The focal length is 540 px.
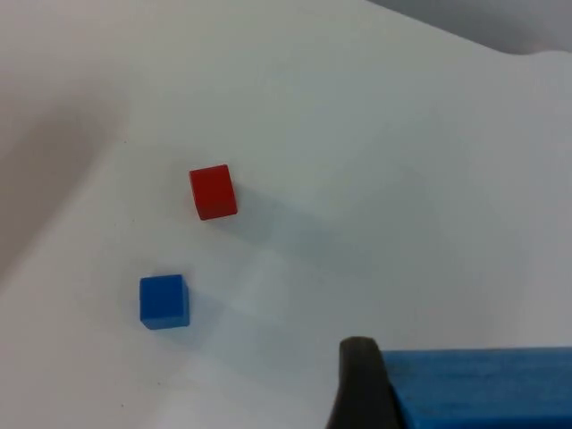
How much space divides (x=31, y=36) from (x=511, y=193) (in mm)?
429

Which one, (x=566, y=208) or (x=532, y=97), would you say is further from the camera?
(x=532, y=97)

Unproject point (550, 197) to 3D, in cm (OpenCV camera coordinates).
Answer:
(21.4, -2.6, 44.3)

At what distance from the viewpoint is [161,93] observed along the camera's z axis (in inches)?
18.27

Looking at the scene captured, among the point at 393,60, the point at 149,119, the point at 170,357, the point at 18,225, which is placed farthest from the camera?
the point at 393,60

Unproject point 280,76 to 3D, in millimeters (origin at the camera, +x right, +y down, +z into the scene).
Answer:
(-4, -134, 477)

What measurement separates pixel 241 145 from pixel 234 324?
150mm

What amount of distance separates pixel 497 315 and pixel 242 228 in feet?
0.65

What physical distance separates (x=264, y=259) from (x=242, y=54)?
194 mm

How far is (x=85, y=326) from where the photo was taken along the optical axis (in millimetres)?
384

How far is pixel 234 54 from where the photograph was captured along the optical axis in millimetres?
484

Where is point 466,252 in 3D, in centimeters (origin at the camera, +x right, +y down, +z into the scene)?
(14.0, 1.7, 42.0)

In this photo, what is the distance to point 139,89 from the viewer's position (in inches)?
18.27

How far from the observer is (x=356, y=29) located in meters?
0.50

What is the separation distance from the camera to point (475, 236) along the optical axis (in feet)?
1.40

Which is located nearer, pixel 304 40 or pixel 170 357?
pixel 170 357

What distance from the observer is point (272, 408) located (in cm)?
36.8

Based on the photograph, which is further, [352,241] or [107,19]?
[107,19]

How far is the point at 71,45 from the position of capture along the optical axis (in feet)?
1.57

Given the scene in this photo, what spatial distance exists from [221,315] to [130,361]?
69mm

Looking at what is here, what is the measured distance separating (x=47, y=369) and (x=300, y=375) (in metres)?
0.17

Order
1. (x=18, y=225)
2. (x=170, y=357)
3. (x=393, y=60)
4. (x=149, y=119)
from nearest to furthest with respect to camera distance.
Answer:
1. (x=170, y=357)
2. (x=18, y=225)
3. (x=149, y=119)
4. (x=393, y=60)

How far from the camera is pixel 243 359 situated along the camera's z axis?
0.38m
